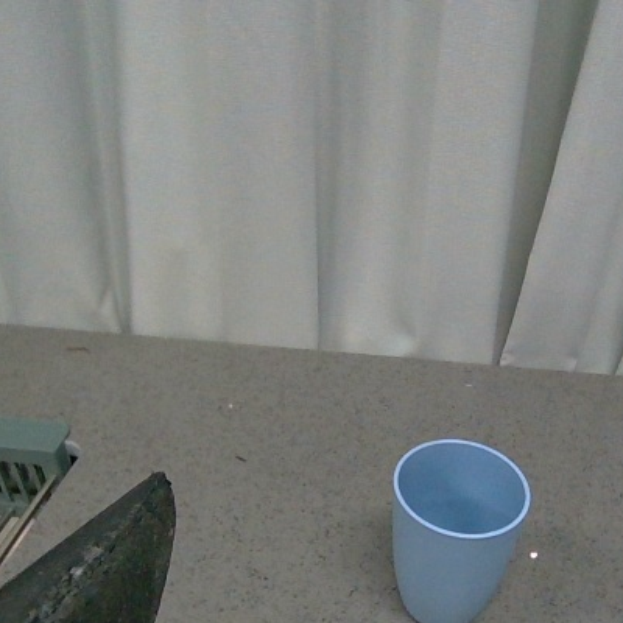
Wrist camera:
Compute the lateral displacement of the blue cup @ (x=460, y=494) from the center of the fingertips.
Right 5.0 centimeters
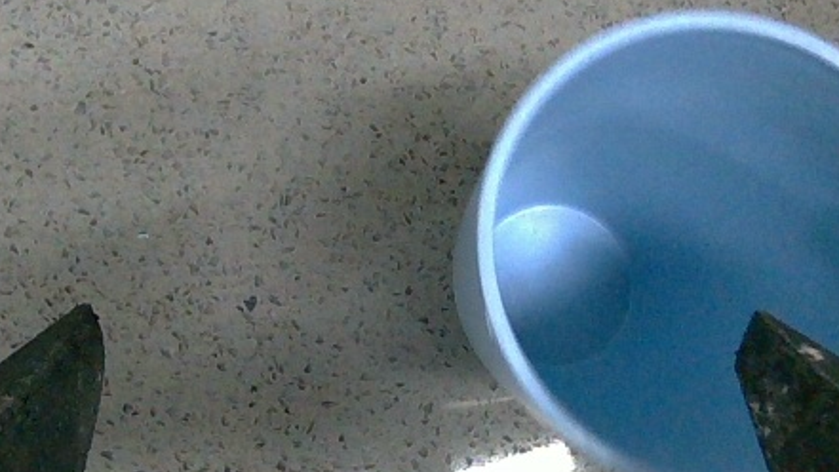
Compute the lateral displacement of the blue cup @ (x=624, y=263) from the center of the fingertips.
Right 7.5 centimeters
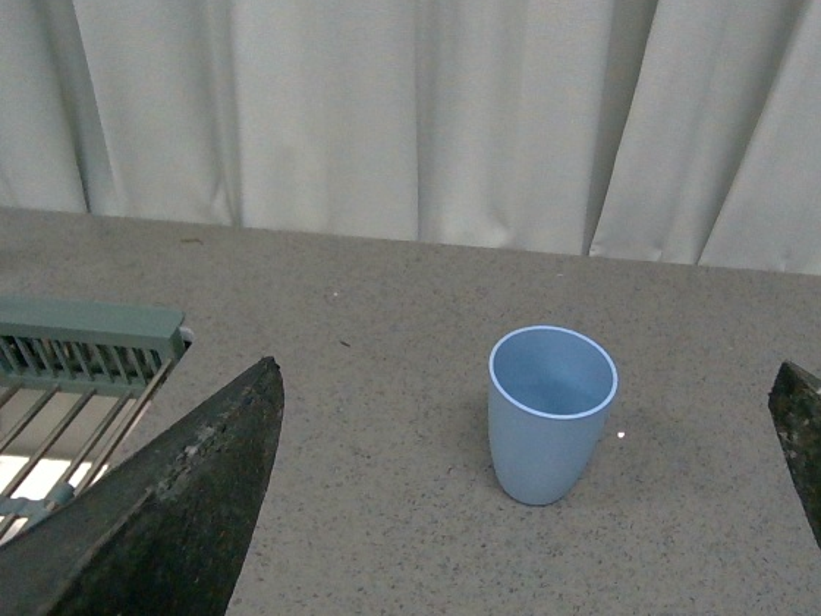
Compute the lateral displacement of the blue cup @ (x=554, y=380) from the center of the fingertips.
Right 5.2 centimeters
